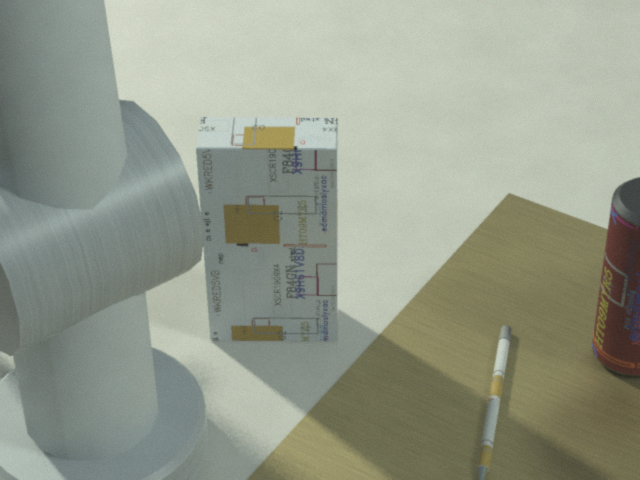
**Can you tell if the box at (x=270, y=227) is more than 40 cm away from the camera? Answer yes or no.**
yes

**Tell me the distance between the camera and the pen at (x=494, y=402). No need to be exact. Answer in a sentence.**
The distance from the camera to the pen at (x=494, y=402) is 101 cm.

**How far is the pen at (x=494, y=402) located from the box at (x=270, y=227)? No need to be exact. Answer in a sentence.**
The straight-line distance between the pen at (x=494, y=402) and the box at (x=270, y=227) is 19 cm.

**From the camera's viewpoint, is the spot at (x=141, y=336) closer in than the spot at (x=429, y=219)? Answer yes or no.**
yes

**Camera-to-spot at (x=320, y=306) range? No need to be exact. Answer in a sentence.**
In this image, the depth of the spot at (x=320, y=306) is roughly 105 cm.

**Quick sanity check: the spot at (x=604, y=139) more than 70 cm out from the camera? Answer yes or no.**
yes

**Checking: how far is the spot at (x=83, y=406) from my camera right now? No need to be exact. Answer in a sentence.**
The distance between the camera and the spot at (x=83, y=406) comes out to 91 cm.

